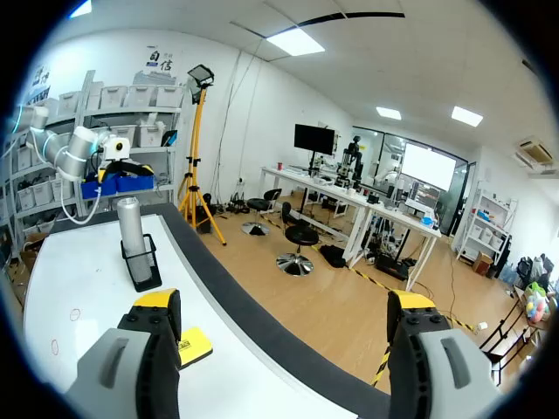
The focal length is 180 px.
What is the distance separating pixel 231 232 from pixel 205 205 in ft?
1.843

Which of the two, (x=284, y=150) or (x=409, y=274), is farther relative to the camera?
(x=284, y=150)

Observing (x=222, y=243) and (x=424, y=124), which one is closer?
(x=222, y=243)

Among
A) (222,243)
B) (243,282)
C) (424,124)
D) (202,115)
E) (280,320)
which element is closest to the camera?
(280,320)

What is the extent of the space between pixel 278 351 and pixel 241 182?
2.918 metres

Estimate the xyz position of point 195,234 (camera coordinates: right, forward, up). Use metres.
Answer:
(-0.302, 0.571, -0.069)

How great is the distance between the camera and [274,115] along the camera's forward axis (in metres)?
3.016

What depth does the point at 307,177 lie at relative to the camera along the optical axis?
224.5cm

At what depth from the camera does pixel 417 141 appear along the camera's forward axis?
3.974 meters

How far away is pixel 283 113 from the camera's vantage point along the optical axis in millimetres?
3136

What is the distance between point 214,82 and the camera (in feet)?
6.560

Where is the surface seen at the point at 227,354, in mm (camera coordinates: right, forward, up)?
(-95, 230, -235)

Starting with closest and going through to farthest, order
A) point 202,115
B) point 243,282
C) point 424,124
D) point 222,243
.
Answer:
point 243,282, point 222,243, point 202,115, point 424,124

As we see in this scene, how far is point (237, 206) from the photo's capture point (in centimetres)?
284.6

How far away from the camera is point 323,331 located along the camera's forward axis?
108.0 centimetres

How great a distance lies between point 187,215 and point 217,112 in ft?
5.018

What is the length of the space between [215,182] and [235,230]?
91.8 cm

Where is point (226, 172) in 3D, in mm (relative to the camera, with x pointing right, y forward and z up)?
(-907, 2751, 656)

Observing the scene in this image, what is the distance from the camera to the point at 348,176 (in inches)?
118.19

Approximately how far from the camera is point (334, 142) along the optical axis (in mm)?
2187

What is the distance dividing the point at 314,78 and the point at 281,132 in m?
1.377

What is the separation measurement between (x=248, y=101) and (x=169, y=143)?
62.75 inches

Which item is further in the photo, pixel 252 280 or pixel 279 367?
pixel 252 280
